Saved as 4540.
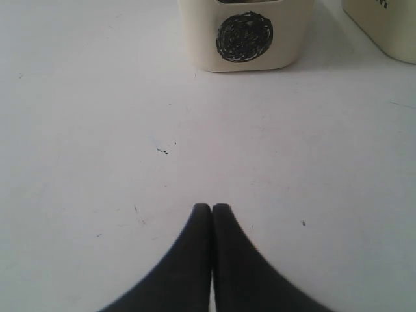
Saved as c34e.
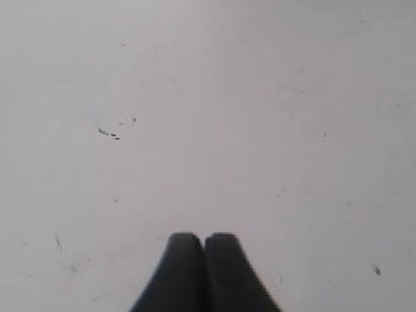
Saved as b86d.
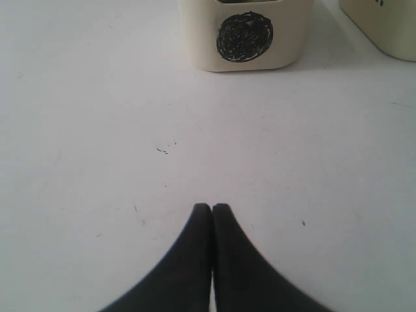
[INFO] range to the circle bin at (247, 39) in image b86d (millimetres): 386
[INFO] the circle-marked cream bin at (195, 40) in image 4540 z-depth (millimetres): 397
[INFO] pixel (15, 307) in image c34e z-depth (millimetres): 253
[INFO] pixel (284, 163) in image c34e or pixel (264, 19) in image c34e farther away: pixel (264, 19) in image c34e
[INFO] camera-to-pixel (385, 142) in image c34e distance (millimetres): 314
